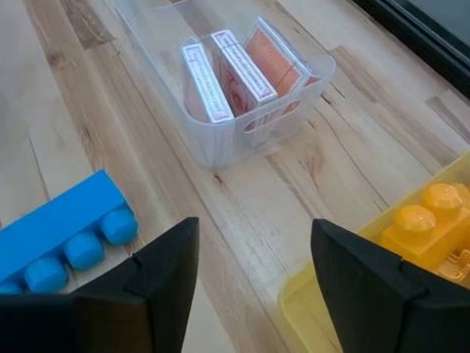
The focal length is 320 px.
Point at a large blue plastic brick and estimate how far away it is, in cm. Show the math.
Location: (13, 264)
Endpoints: (25, 216), (64, 282)
Span in the image = sqrt((64 - 25)**2 + (282 - 216)**2) = 77 px
Physical span ~ 6.2 cm
Depth = focal length * physical span / span in the image = 320 * 6.2 / 77 = 25.8 cm
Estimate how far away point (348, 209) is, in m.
0.300
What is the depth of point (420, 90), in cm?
37.3
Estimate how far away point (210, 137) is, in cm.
26.3
